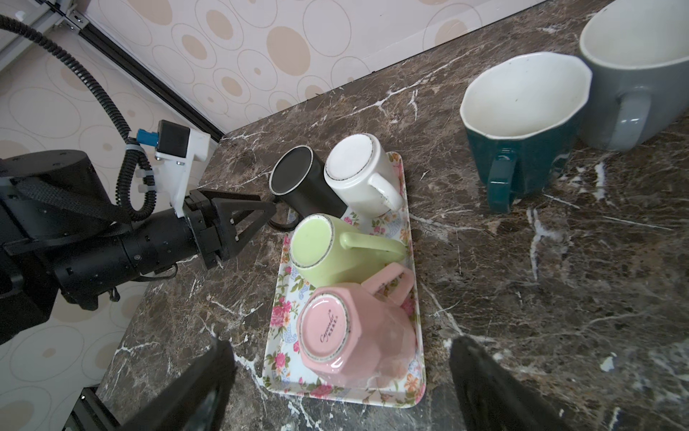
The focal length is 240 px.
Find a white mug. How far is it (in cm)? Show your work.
Location: (360, 174)
Edges: (342, 140), (380, 214)
Size in the image = √((380 - 342)² + (214 - 140)²) = 83 px
Actual size ≈ 10.7 cm
Depth = focal length × actual size / size in the image = 240 × 10.7 / 83 = 30.9 cm
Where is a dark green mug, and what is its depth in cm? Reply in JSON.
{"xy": [525, 101], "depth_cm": 23.0}
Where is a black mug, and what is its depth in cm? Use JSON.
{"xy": [298, 184], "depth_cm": 30.9}
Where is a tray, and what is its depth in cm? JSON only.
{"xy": [288, 378], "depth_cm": 30.7}
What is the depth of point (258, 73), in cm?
62.9
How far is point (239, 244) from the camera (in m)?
0.288
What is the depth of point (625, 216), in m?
0.212
